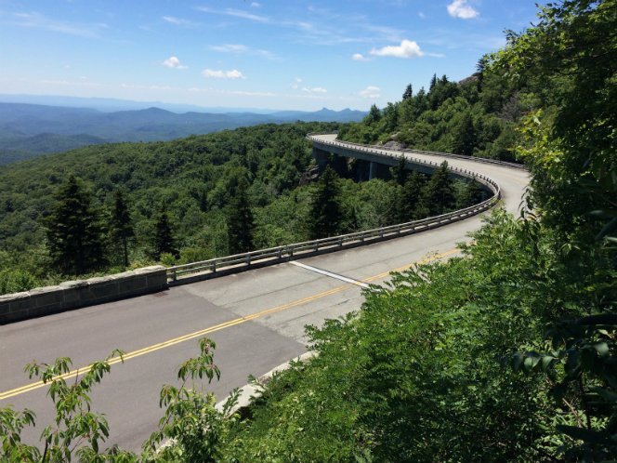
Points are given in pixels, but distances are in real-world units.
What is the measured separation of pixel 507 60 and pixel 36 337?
515 inches

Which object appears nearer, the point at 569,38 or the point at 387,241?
the point at 569,38

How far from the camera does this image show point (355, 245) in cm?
2200

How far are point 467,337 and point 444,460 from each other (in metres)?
1.57

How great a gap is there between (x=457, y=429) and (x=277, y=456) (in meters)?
2.30

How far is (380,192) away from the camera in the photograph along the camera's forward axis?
67438 millimetres

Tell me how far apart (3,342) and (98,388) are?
3794 mm

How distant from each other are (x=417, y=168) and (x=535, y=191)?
6424cm

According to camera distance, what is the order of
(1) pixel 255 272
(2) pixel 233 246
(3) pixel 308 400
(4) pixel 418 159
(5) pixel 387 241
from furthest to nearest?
(4) pixel 418 159 → (2) pixel 233 246 → (5) pixel 387 241 → (1) pixel 255 272 → (3) pixel 308 400

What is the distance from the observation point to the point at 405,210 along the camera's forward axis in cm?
5200

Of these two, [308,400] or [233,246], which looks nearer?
[308,400]

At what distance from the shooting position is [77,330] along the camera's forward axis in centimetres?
1112

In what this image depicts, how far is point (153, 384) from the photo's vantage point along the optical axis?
9.04m

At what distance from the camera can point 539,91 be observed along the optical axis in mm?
7492

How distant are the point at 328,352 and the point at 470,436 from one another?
10.4 ft

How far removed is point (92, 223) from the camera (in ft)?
117

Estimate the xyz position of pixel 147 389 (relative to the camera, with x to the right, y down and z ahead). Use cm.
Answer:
(-370, 362, 885)

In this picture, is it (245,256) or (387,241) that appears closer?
(245,256)

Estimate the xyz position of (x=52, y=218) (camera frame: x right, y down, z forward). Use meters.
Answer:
(-22.49, -1.18, 33.84)

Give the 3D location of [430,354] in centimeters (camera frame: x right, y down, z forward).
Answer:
(169, 170, 533)

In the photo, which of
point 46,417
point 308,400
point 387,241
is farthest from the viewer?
point 387,241

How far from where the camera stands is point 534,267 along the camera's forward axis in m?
4.59

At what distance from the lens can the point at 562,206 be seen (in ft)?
17.1
